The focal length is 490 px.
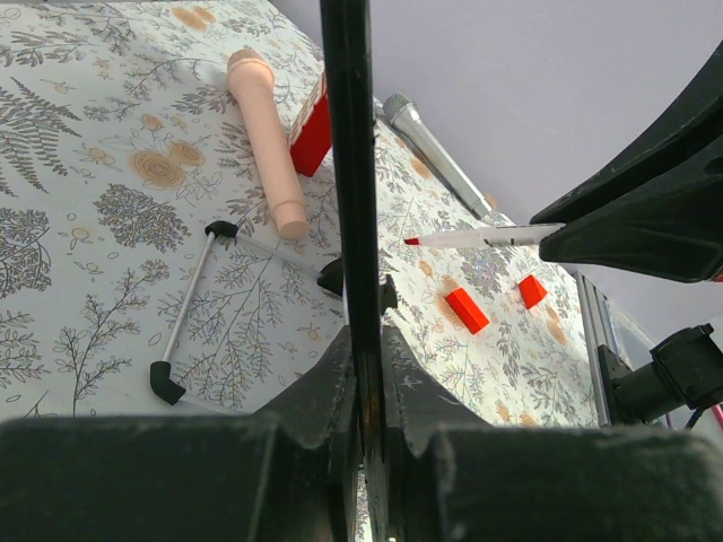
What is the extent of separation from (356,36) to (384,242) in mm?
458

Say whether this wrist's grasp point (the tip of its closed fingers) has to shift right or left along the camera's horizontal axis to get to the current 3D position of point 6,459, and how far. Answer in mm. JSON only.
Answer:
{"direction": "left", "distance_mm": 26}

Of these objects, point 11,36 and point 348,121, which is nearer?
point 348,121

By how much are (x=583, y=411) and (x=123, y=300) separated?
50.6 centimetres

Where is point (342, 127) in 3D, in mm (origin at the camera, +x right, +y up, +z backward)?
(-3, 21, -72)

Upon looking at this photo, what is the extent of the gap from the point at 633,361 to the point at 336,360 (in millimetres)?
809

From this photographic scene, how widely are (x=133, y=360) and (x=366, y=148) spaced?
0.800 ft

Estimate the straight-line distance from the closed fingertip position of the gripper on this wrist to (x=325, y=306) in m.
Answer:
0.25

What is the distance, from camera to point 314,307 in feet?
1.27

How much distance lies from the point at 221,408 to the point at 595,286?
80.9 centimetres

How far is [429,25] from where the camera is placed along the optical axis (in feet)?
2.46

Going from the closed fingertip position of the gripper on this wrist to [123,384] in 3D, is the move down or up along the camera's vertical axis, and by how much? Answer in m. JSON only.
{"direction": "down", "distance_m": 0.040}

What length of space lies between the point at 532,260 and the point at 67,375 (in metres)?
0.69

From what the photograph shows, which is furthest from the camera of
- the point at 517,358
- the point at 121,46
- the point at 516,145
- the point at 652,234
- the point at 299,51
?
the point at 516,145

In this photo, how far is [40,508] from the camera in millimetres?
30

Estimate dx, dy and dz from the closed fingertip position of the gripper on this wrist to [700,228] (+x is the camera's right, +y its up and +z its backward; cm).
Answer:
(15.0, 3.9, -6.3)

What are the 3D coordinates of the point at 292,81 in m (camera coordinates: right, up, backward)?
(-0.090, 0.247, -0.638)

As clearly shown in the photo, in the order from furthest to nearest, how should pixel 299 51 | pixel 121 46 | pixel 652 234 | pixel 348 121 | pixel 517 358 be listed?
pixel 299 51 > pixel 517 358 > pixel 121 46 > pixel 652 234 > pixel 348 121

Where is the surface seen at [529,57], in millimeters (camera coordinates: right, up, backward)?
(257, 328, -735)

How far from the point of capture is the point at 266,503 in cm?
3.5

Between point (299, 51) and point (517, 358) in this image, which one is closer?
point (517, 358)

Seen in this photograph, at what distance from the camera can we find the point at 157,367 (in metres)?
0.27

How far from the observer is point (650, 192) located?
205mm

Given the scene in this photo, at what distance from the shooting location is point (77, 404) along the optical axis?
0.789 feet

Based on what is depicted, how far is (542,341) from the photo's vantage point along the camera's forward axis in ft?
2.01

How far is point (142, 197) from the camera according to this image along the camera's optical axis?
351mm
